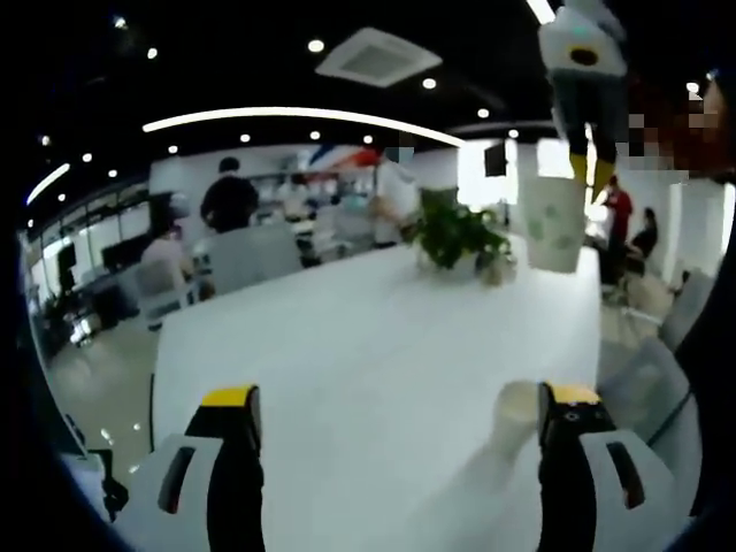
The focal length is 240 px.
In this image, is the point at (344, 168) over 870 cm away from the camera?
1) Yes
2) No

2

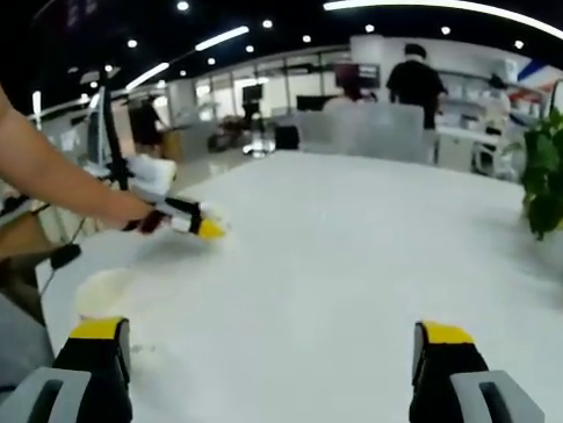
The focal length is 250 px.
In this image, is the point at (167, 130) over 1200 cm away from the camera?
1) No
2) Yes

1

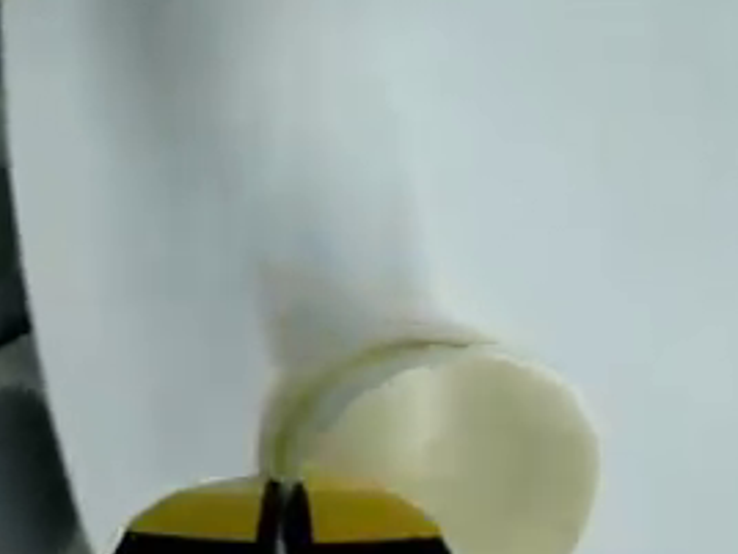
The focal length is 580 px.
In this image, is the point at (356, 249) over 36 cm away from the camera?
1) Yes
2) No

2

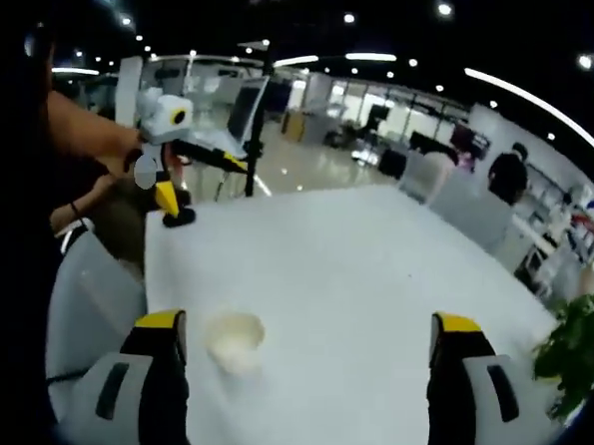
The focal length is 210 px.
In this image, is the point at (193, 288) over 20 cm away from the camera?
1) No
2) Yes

2

